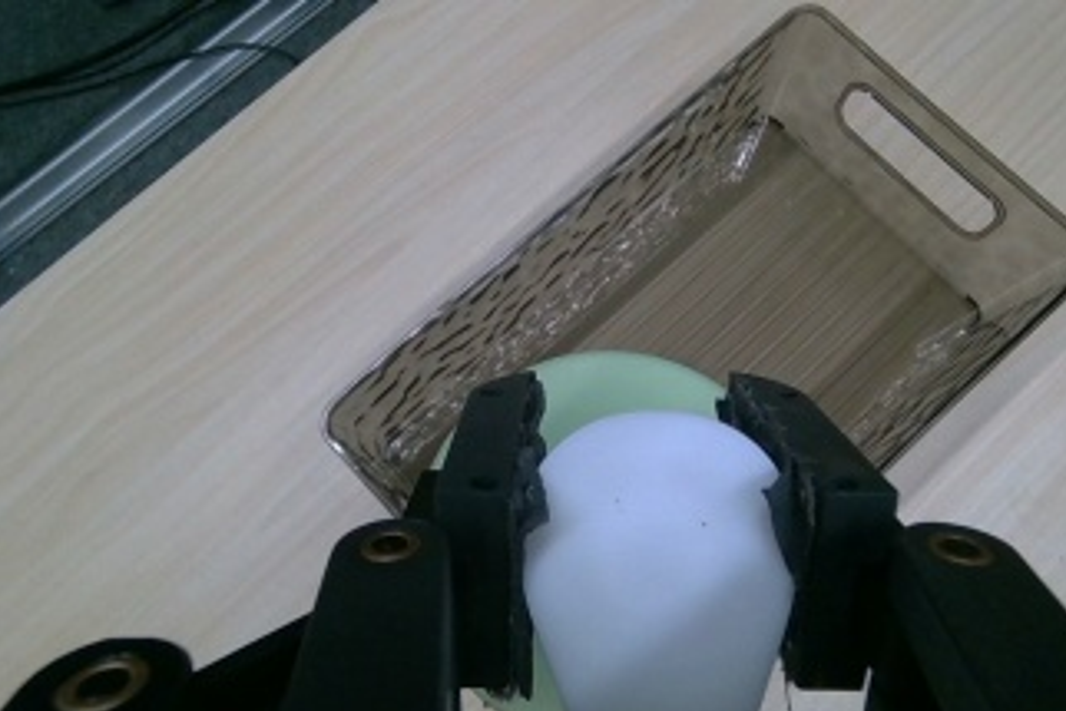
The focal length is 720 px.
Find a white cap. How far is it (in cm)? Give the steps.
Location: (657, 560)
Edge pixels: (528, 601), (789, 601)
Apparent size = 789 - 528 = 261 px
Physical size ≈ 3.1 cm
Distance from the camera = focal length · physical size / apparent size = 720 · 3.1 / 261 = 8.6 cm
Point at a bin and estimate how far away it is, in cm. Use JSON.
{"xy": [1034, 223], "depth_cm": 28.2}
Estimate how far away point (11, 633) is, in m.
0.33
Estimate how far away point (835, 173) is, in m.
0.36
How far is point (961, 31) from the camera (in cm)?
37.4
